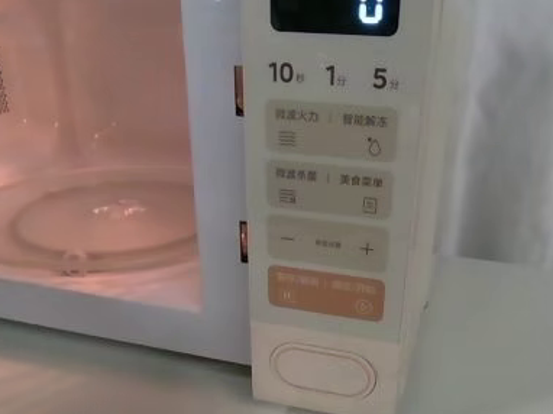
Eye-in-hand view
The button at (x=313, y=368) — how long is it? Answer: 2.2 inches
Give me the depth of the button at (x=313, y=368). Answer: 12.0 inches
